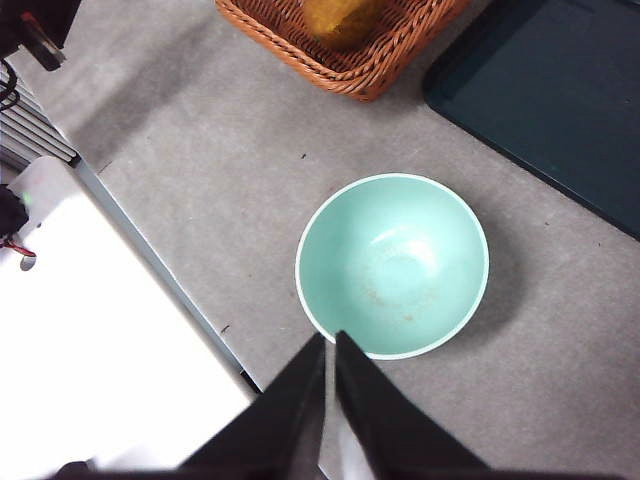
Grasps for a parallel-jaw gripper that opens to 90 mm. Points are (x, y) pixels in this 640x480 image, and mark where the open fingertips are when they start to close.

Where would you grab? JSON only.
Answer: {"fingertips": [[410, 260], [488, 221]]}

